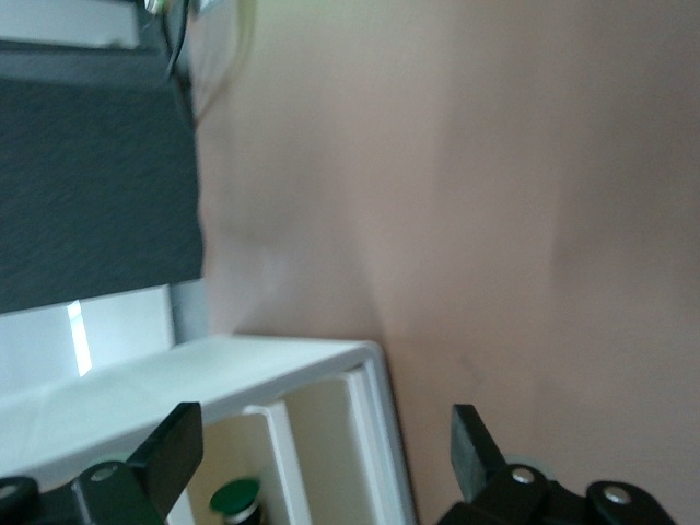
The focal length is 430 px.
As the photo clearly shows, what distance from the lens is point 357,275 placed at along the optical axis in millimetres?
332

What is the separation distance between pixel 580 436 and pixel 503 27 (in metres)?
0.200

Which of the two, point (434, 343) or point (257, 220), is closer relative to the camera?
point (434, 343)

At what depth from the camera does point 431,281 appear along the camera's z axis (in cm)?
26.7

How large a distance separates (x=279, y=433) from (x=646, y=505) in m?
0.213

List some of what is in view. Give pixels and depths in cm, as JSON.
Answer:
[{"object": "green round cap", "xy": [235, 498], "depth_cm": 32.2}]

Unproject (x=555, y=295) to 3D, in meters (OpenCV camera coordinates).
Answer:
(0.096, 0.014, 0.202)

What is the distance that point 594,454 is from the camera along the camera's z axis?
198 mm

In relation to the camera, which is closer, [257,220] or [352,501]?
[352,501]

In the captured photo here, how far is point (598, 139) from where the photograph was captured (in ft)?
0.574

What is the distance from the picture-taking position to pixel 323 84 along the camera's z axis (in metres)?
0.326

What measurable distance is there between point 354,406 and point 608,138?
235 mm

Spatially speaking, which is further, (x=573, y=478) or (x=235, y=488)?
(x=235, y=488)

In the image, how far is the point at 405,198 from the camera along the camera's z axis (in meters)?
0.275

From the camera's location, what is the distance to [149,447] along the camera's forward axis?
0.386ft

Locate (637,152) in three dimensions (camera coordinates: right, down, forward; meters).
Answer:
(0.111, -0.045, 0.164)

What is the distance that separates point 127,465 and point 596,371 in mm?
188

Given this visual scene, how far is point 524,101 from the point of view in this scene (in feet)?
0.651
